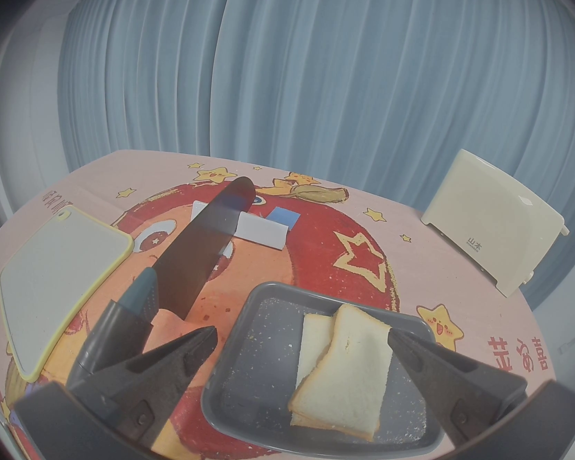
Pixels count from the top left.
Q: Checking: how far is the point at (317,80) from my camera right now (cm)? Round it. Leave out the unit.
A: 63
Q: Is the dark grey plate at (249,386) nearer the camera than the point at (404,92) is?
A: Yes
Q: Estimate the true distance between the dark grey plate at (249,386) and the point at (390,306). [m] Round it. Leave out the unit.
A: 0.14
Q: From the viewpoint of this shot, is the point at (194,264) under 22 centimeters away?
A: Yes
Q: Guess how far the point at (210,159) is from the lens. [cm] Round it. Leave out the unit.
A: 42
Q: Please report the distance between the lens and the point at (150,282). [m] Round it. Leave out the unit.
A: 0.07
